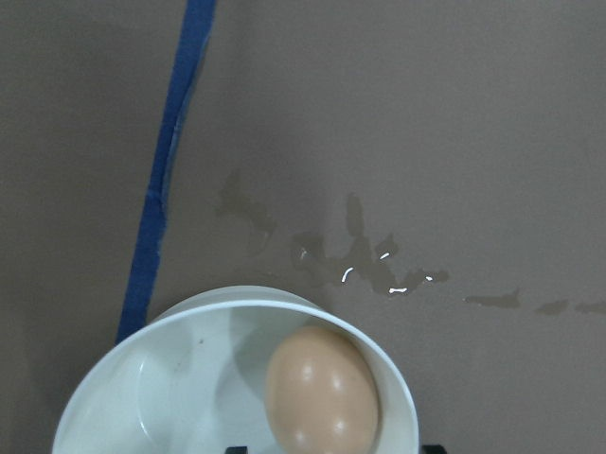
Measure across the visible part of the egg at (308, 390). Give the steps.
Real size: about 4.2 cm
Edge pixels: (266, 390), (375, 390)
Size in the image = 375 - 266 = 109 px
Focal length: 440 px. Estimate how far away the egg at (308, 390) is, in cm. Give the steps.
Depth = focal length * real size / size in the image = 440 * 4.2 / 109 = 17.0 cm
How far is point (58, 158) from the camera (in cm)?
16.3
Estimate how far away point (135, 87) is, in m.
0.16
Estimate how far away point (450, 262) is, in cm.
19.8
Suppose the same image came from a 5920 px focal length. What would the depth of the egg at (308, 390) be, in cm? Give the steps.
Depth = focal length * real size / size in the image = 5920 * 4.2 / 109 = 228.1 cm
